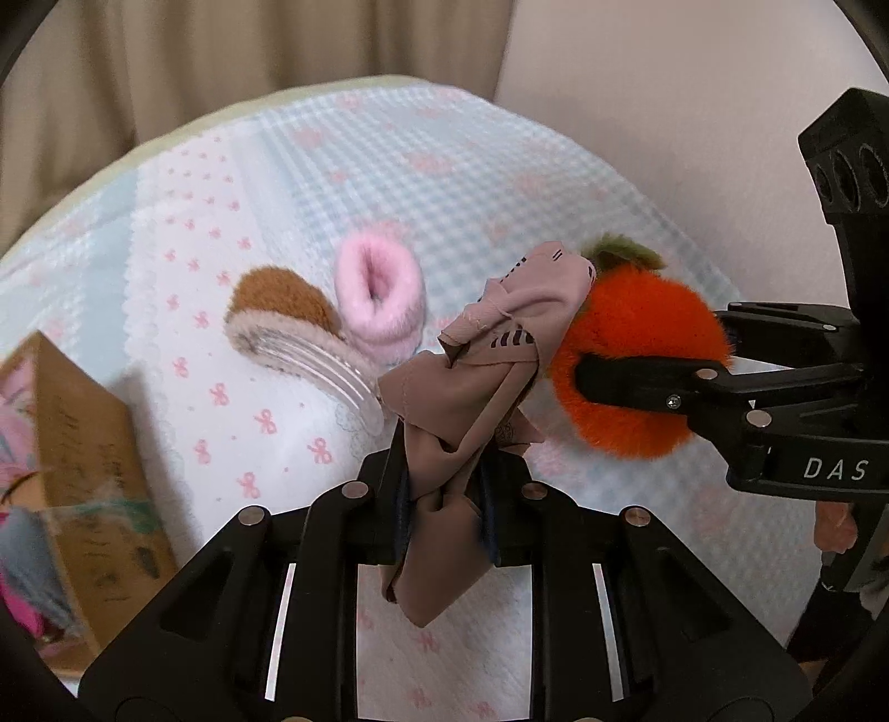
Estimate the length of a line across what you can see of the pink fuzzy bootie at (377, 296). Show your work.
Physical size ~ 5.0 cm
Opposite edges: (338, 303), (423, 289)
Size in pixels = sqrt((423 - 338)**2 + (303 - 289)**2) = 86 px
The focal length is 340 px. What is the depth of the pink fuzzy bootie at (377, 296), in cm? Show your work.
Distance from the camera = focal length * physical size / size in pixels = 340 * 5.0 / 86 = 19.8 cm
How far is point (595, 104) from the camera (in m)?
0.473
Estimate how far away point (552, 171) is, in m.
0.365
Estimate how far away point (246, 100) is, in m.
0.419
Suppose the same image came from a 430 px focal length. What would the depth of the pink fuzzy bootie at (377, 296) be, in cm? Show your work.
Distance from the camera = focal length * physical size / size in pixels = 430 * 5.0 / 86 = 25.0 cm
